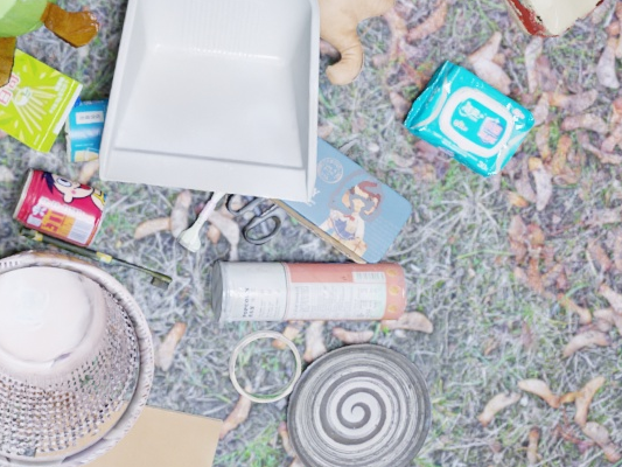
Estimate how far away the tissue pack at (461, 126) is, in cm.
124.3
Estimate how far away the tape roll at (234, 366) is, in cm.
126.9
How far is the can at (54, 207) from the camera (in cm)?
119.2
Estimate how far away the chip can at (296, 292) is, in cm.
123.5
